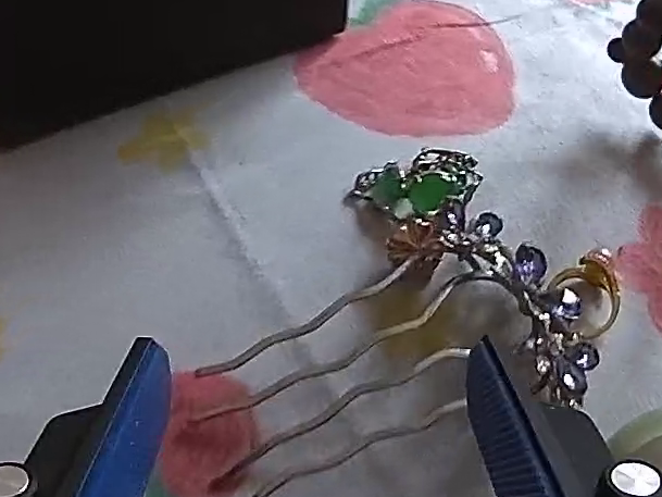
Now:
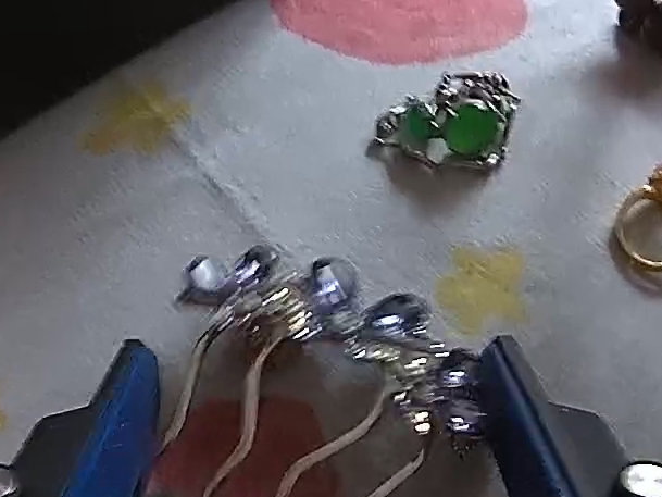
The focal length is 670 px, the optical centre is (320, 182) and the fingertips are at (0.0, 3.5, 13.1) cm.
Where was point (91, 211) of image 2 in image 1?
[112, 206]
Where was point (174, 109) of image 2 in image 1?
[196, 138]
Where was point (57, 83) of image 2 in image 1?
[105, 99]
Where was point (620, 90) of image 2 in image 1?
[580, 185]
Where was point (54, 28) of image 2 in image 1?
[112, 53]
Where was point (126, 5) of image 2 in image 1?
[173, 46]
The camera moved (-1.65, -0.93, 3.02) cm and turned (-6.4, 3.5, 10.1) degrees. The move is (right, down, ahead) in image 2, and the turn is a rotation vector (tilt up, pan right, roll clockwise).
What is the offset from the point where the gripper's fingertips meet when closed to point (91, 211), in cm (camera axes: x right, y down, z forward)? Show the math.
Same point in image 1: (112, 206)
Lens distortion: small
Corrected for the turn = (112, 206) rotated by (6.4, -3.5, -10.1) degrees = (68, 172)
Disparity in y = 172 − 211 = -39 px
Pixels from centre = 172 − 182 = -10 px
Depth = (focal length × move down − pixels from centre × move ahead) ÷ disparity = (670 × (-0.93) − (-10) × 3.02) ÷ (-39) = (-623.1 − (-30.2)) ÷ (-39) = -592.9 ÷ (-39) = 15.2 cm
Right of the camera ≈ -5.4 cm
Down from the camera ≈ 0.7 cm
From the fingertips = (right, down, depth) − fingertips = (-5.4, 0.7, 15.2) − (0.0, 3.5, 13.1) = (-5.4, -2.8, 2.1) cm
Between the fingers? no
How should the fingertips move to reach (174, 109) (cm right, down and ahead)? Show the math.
Same point in image 1: (196, 138)
Lens distortion: small
Corrected for the turn = (196, 138) rotated by (6.4, -3.5, -10.1) degrees = (139, 88)
Disparity in x = 139 − 174 = -35 px
Pixels from centre = 139 − 320 = -181 px
Depth = (focal length × move right − pixels from centre × move ahead) ÷ disparity = (670 × (-1.65) − (-181) × 3.02) ÷ (-35) = (-1105.5 − (-546.62)) ÷ (-35) = -558.88 ÷ (-35) = 16.0 cm
Right of the camera = (x − centre x) × depth ÷ focal length = (174 − 320) × 16.0 ÷ 670 = -3.5 cm
Down from the camera = (y − centre y) × depth ÷ focal length = (109 − 182) × 16.0 ÷ 670 = -1.7 cm
From the fingertips = (right, down, depth) − fingertips = (-3.5, -1.7, 16.0) − (0.0, 3.5, 13.1) = (-3.5, -5.2, 2.9) cm
Between the fingers? no
